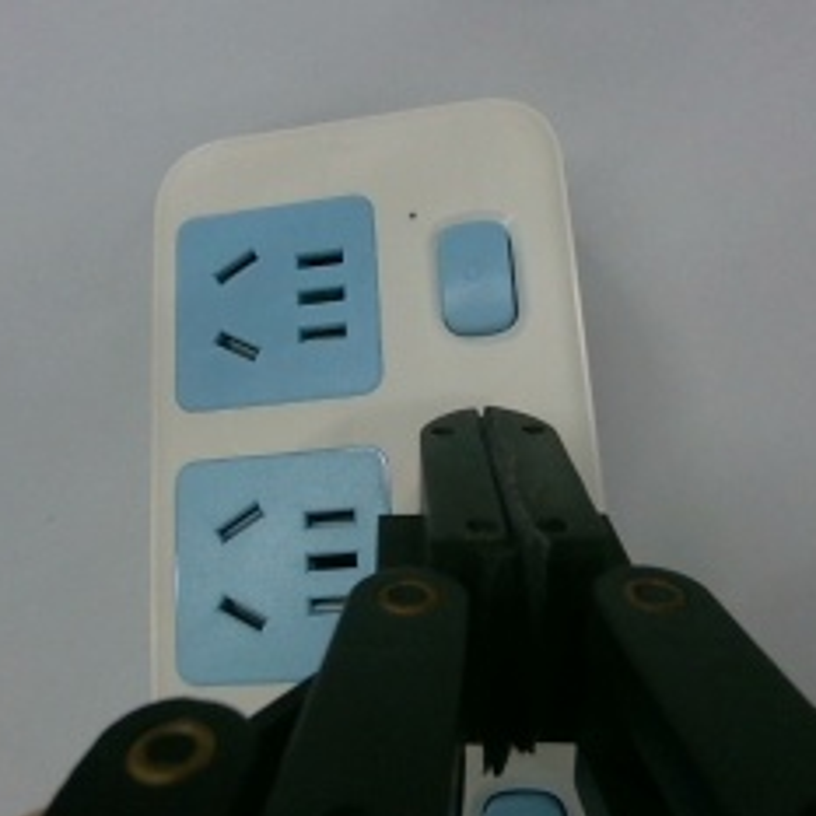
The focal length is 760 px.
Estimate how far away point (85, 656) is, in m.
0.147
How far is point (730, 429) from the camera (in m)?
0.138
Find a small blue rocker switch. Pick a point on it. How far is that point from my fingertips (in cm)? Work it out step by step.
Where the fingertips would meet: pixel (489, 464), depth ~ 11.2 cm
Small blue rocker switch: pixel (474, 278), depth ~ 11.8 cm
Ahead = object depth - fingertip depth = 11.8 - 11.2 = 0.6 cm
Right of the fingertips ~ -0.2 cm
Down from the fingertips ~ -2.9 cm
Straight-line distance = sqrt(ahead**2 + right**2 + down**2) = sqrt(0.6**2 + (-0.2)**2 + (-2.9)**2) = 3.0 cm
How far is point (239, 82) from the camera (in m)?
0.169
